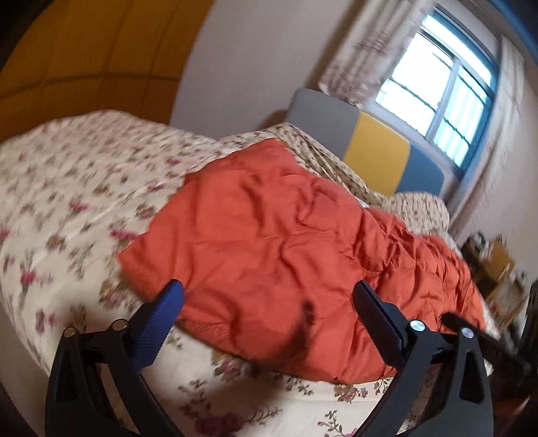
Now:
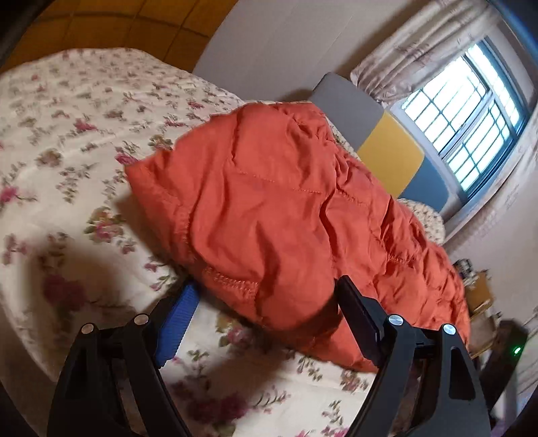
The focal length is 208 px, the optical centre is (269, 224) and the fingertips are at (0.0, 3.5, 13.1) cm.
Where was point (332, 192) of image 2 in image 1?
[290, 231]
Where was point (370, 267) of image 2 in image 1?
[342, 287]
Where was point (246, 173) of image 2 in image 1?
[206, 240]
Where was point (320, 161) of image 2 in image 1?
[274, 206]
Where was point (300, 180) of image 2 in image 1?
[256, 230]
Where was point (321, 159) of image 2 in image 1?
[276, 203]
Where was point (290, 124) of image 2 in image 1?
[242, 179]
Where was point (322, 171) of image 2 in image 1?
[276, 215]
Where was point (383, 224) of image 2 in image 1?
[356, 241]
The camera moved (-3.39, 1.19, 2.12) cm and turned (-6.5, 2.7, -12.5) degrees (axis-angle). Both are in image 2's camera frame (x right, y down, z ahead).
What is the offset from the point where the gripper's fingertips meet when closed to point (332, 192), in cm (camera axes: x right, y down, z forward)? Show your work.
Match in image 1: (290, 231)
Lens distortion: small
Without the rotation = (290, 231) rotated by (6.5, -2.7, 12.5) degrees = (281, 211)
Parallax in x = 281 − 332 = -51 px
Pixels from centre = 281 − 269 = 12 px
Depth = (focal length × move right − pixels from centre × move ahead) ÷ parallax = (208 × (-3.39) − 12 × 2.12) ÷ (-51) = (-705.12 − 25.44) ÷ (-51) = -730.56 ÷ (-51) = 14.3 cm
Right of the camera ≈ 4.5 cm
Down from the camera ≈ -2.3 cm
From the fingertips = (right, down, depth) − fingertips = (4.5, -2.3, 14.3) − (0.0, 3.5, 13.1) = (4.5, -5.8, 1.2) cm
Between the fingers? no
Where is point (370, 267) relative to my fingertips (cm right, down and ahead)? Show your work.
Match in image 1: (342, 287)
Lens distortion: too large to triangulate
Depth ≈ 14.4 cm
Right of the camera ≈ 7.8 cm
Down from the camera ≈ 3.3 cm
From the fingertips = (right, down, depth) − fingertips = (7.8, 3.3, 14.4) − (0.0, 3.5, 13.1) = (7.8, -0.2, 1.3) cm
Between the fingers? no
